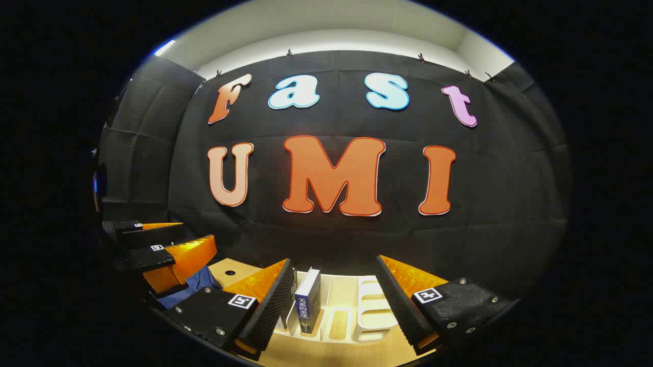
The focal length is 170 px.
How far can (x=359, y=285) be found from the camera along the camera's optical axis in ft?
1.307

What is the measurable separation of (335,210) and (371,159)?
0.240 meters

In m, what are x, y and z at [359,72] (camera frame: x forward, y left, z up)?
(0.603, -0.162, 0.643)

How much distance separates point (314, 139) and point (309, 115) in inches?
5.44

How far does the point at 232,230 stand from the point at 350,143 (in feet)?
2.273

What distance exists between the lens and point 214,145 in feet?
2.187

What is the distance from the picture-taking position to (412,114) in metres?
0.551

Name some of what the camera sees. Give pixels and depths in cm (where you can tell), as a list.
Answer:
- white rack (372,306)
- dark blue book (307,300): 27.6 cm
- blue schoolbag (194,287)

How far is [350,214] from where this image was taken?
22.32 inches

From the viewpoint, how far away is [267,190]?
0.624m

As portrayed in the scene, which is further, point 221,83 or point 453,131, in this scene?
point 221,83

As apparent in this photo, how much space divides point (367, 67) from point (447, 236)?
38.90 inches

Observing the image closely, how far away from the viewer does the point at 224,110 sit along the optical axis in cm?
67.9

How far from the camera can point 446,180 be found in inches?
20.69

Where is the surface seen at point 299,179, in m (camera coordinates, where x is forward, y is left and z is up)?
(0.585, 0.098, 0.034)

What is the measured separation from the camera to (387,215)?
558mm
